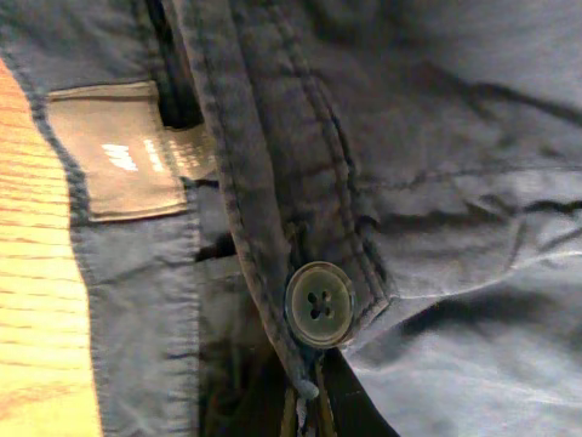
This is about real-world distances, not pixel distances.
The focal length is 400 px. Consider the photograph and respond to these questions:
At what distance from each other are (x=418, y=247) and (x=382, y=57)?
0.064 m

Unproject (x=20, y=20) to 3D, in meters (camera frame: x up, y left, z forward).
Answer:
(0.053, 0.073, 0.107)

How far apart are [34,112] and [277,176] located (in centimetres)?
7.3

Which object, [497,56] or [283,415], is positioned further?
[497,56]

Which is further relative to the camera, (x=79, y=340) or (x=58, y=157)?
(x=79, y=340)

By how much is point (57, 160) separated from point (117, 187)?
21 millimetres

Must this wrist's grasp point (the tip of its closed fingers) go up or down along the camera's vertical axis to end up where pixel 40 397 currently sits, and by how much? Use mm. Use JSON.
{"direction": "down", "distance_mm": 36}

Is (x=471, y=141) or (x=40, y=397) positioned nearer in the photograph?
(x=471, y=141)

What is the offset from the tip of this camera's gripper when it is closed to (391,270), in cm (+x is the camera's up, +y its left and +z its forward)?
(1.6, -3.2, 3.9)

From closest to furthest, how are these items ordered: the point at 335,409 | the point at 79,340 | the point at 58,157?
the point at 335,409, the point at 58,157, the point at 79,340

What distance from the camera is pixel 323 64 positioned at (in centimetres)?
12.1

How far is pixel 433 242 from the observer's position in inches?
5.29

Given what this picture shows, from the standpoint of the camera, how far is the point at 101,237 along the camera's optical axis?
0.419ft

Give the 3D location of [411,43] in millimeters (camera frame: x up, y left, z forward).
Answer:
(55, -38, 122)

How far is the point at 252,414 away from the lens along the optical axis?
0.200 ft

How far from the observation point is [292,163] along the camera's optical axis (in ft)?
0.414

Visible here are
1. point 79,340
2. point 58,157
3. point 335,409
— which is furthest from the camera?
point 79,340

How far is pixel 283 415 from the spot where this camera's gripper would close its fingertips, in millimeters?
28

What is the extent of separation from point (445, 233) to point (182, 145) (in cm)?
9.1

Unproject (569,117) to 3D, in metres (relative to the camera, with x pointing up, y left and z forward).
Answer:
(0.035, -0.097, 0.133)

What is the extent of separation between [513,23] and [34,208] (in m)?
0.164

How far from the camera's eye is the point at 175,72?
11.2 cm

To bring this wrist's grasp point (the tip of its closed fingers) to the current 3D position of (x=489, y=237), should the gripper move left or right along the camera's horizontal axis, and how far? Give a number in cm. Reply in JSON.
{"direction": "right", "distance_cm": 6.7}

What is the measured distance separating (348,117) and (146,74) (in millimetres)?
62

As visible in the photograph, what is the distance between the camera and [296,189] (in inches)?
5.06

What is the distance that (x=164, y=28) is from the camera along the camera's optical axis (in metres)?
0.109

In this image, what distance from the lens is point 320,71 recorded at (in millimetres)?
122
